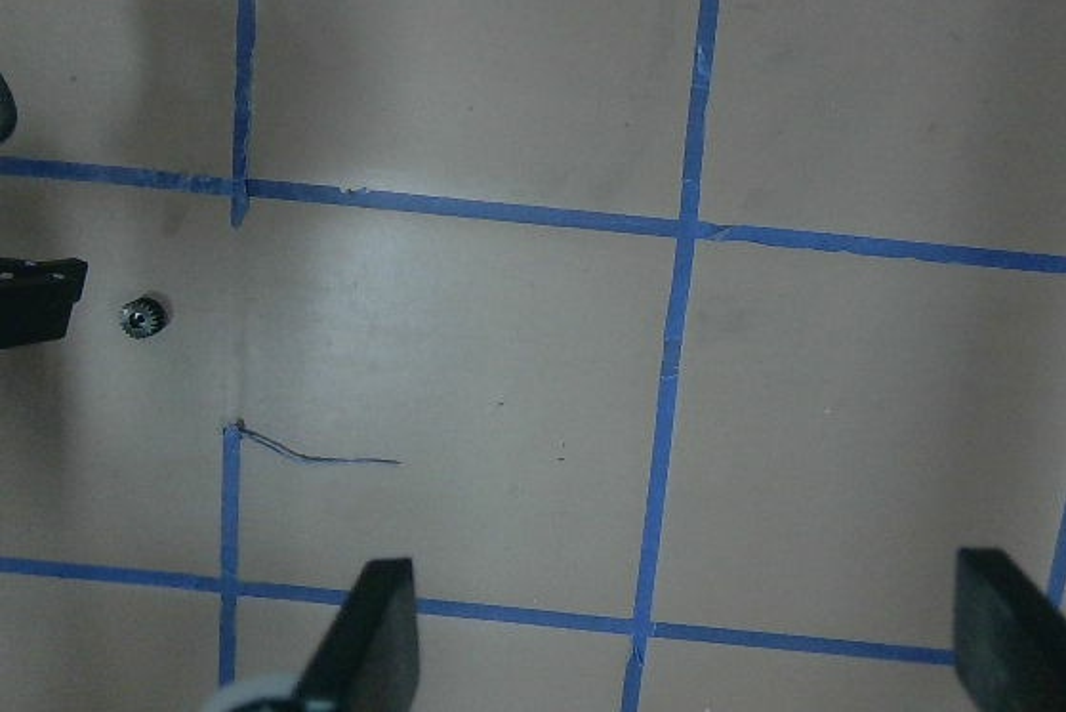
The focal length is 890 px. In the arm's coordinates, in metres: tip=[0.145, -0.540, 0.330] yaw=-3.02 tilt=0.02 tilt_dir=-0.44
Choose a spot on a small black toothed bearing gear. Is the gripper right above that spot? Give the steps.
Small black toothed bearing gear: pixel (142, 319)
Where the gripper would land: (649, 298)
Error right in the picture ≈ -0.285 m
Error up in the picture ≈ -0.005 m
Picture right, in the arm's axes = (cos(yaw), sin(yaw)) = (cos(-3.02), sin(-3.02)) = (-0.993, -0.121)
Picture up, in the arm's axes = (-sin(yaw), cos(yaw)) = (0.121, -0.993)
Move = error right × picture right + error up × picture up = -0.285 × (-0.993, -0.121) + (-0.005) × (0.121, -0.993) = (0.282, 0.039) m
Target = tip + move = (0.145, -0.540) + (0.282, 0.039) = (0.427, -0.501) m
Length of the move = √(0.282² + 0.039²) = 0.285 m
Lined up (within 0.02 m)? 0.285 ≥ 0.02, so no
